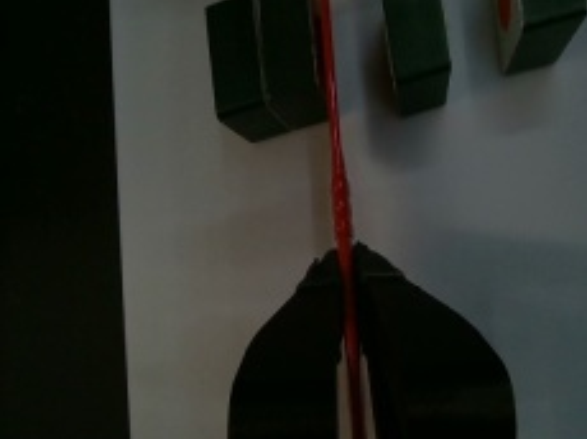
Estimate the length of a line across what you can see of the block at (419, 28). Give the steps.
Real span ≈ 2.2 cm
Endpoints: (385, 34), (446, 25)
Span in the image = √((446 − 385)² + (34 − 25)²) = 62 px
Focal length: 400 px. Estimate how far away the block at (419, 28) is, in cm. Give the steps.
Distance from the camera = focal length × real span ÷ span in the image = 400 × 2.2 ÷ 62 = 14.2 cm
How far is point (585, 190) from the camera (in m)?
0.17
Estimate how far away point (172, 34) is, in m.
0.21
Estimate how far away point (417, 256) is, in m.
0.18
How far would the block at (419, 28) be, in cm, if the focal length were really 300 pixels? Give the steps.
Distance from the camera = focal length × real span ÷ span in the image = 300 × 2.2 ÷ 62 = 10.6 cm
